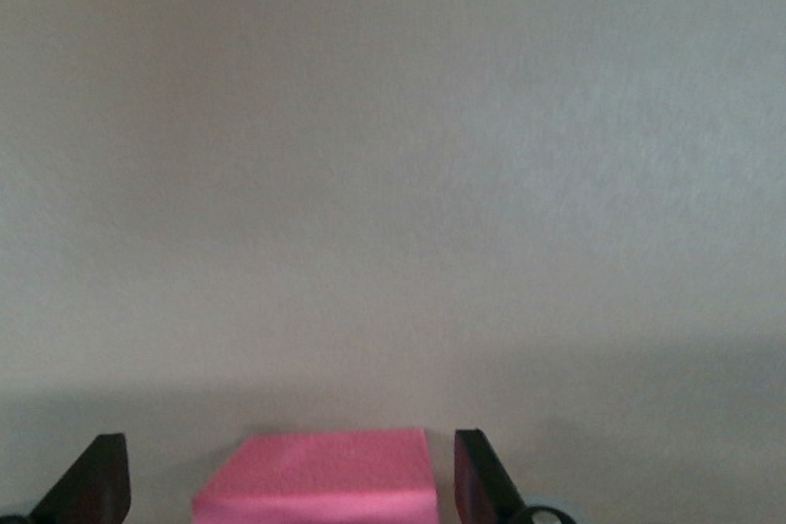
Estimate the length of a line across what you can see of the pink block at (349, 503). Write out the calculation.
Real span ~ 6.0 cm
Endpoints: (194, 503), (436, 503)
Span in the image = 436 - 194 = 242 px
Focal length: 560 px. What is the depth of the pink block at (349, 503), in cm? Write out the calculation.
Distance from the camera = focal length * real span / span in the image = 560 * 6.0 / 242 = 13.9 cm
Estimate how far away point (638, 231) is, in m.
0.186
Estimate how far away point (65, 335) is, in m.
0.208
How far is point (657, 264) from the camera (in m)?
0.185
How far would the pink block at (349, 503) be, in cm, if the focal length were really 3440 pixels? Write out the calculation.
Distance from the camera = focal length * real span / span in the image = 3440 * 6.0 / 242 = 85.3 cm
